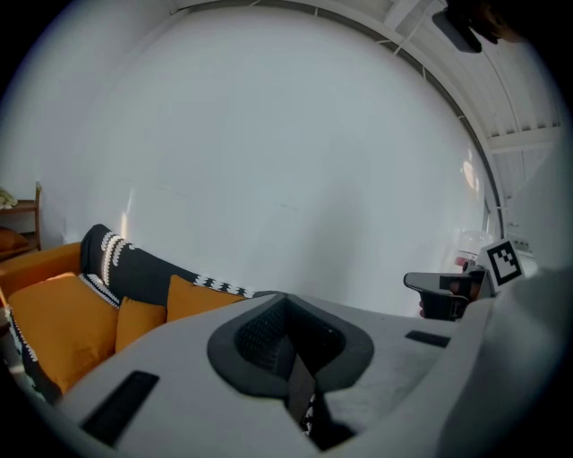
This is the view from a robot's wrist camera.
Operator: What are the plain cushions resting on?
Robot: An orange sofa or armchair
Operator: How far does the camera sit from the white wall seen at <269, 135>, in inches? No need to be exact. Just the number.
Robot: 19
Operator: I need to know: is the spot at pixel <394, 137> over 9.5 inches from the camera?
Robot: Yes
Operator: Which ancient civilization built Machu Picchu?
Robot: The Inca
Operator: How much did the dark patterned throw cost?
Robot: I can't tell its price from the photo.
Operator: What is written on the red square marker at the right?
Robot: It's black and white, with a blocky pattern, not writing
